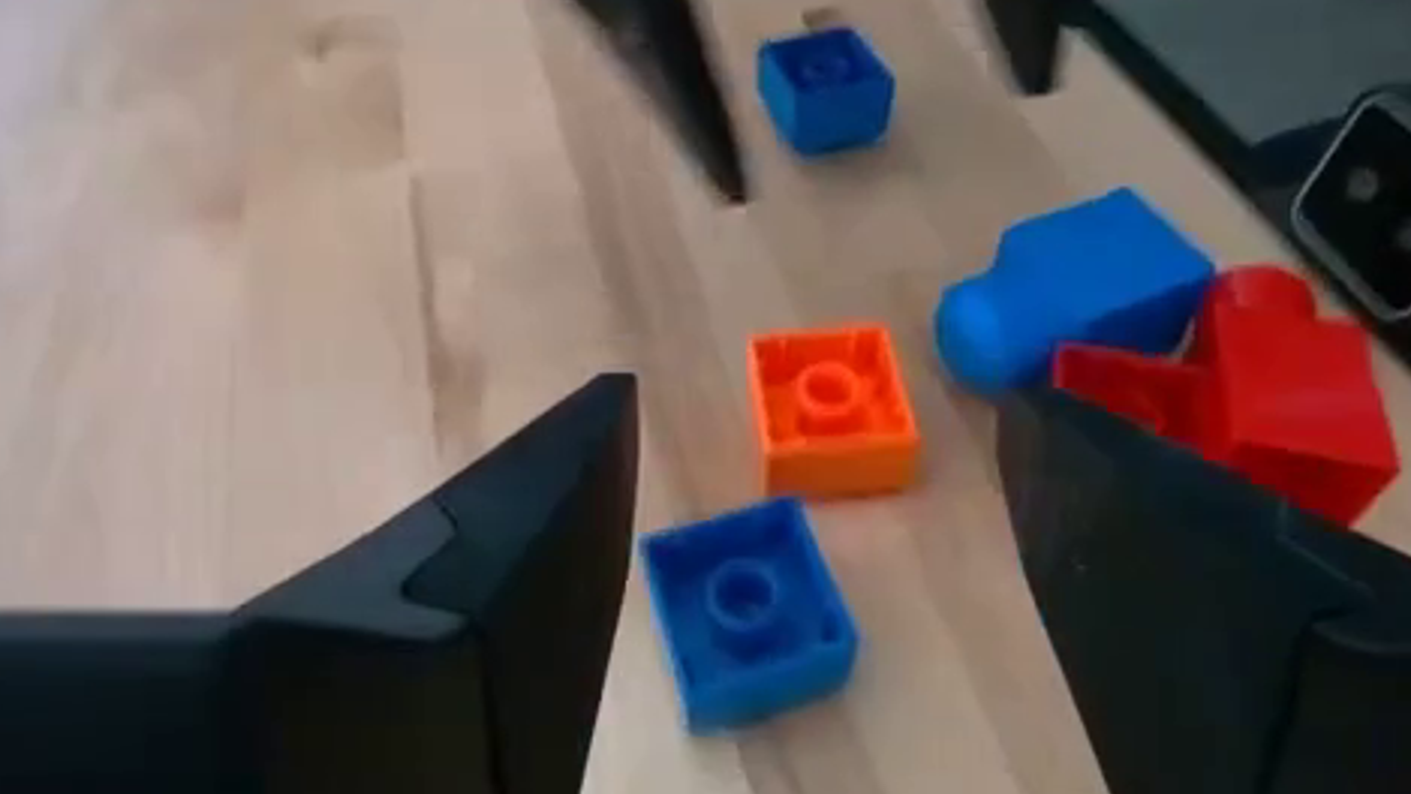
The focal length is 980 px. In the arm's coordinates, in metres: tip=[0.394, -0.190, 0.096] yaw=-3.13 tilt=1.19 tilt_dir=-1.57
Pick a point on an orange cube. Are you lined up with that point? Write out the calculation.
Orange cube: pixel (834, 407)
Spot straight below the gripper: (778, 777)
Offset right in the picture ~ 0.015 m
Offset up in the picture ~ 0.072 m
Picture right, in the arm's axes = (cos(yaw), sin(yaw)) = (cos(-3.13), sin(-3.13)) = (-1.000, -0.012)
Picture up, in the arm's axes = (-sin(yaw), cos(yaw)) = (0.012, -1.000)
Move = offset right * picture right + offset up * picture up = 0.015 * (-1.000, -0.012) + 0.072 * (0.012, -1.000) = (-0.014, -0.072) m
Goal = tip + move = (0.394, -0.190) + (-0.014, -0.072) = (0.380, -0.262) m
Distance to move = sqrt((-0.014)**2 + (-0.072)**2) = 0.073 m
Lined up (within 0.02 m)? 0.073 >= 0.02, so no
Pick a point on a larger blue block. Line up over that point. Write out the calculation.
Larger blue block: pixel (1084, 287)
Spot straight below the gripper: (778, 777)
Offset right in the picture ~ 0.071 m
Offset up in the picture ~ 0.091 m
Picture right, in the arm's axes = (cos(yaw), sin(yaw)) = (cos(-3.13), sin(-3.13)) = (-1.000, -0.012)
Picture up, in the arm's axes = (-sin(yaw), cos(yaw)) = (0.012, -1.000)
Move = offset right * picture right + offset up * picture up = 0.071 * (-1.000, -0.012) + 0.091 * (0.012, -1.000) = (-0.070, -0.092) m
Goal = tip + move = (0.394, -0.190) + (-0.070, -0.092) = (0.324, -0.282) m
Distance to move = sqrt((-0.070)**2 + (-0.092)**2) = 0.116 m
Already lined up (within 0.02 m)? 0.116 >= 0.02, so no
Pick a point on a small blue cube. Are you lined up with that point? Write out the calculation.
Small blue cube: pixel (750, 606)
Spot straight below the gripper: (778, 777)
Offset right in the picture ~ -0.005 m
Offset up in the picture ~ 0.025 m
Picture right, in the arm's axes = (cos(yaw), sin(yaw)) = (cos(-3.13), sin(-3.13)) = (-1.000, -0.012)
Picture up, in the arm's axes = (-sin(yaw), cos(yaw)) = (0.012, -1.000)
Move = offset right * picture right + offset up * picture up = -0.005 * (-1.000, -0.012) + 0.025 * (0.012, -1.000) = (0.005, -0.025) m
Goal = tip + move = (0.394, -0.190) + (0.005, -0.025) = (0.399, -0.215) m
Distance to move = sqrt(0.005**2 + (-0.025)**2) = 0.025 m
Lined up (within 0.02 m)? 0.025 >= 0.02, so no
